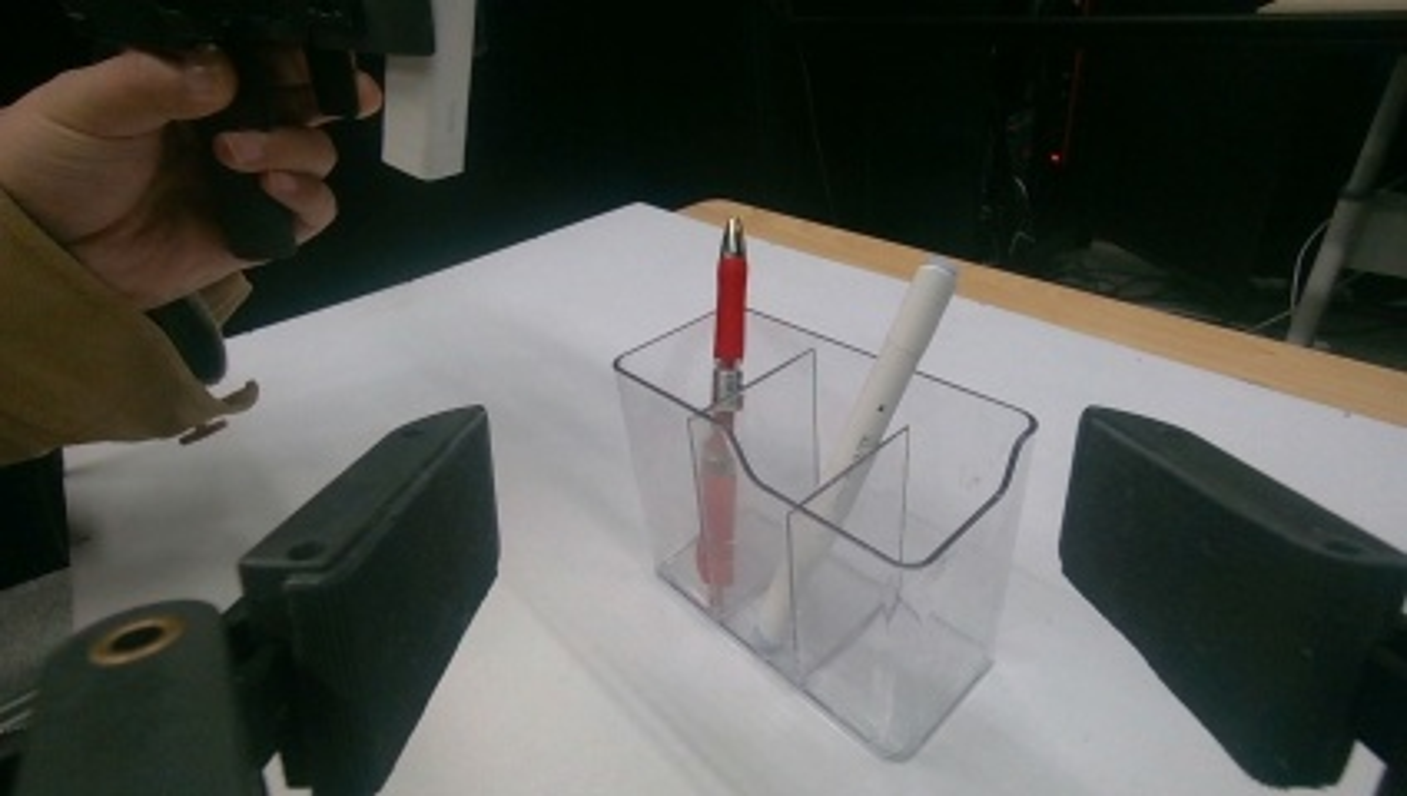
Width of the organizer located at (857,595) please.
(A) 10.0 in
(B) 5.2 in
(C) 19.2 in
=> B
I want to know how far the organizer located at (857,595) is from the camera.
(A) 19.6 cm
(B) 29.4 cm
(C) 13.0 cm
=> A
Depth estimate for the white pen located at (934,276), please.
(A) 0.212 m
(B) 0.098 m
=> A
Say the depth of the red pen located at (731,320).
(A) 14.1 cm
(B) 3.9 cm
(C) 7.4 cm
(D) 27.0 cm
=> D
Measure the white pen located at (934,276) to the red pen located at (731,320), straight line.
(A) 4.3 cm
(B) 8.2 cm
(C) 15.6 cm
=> B
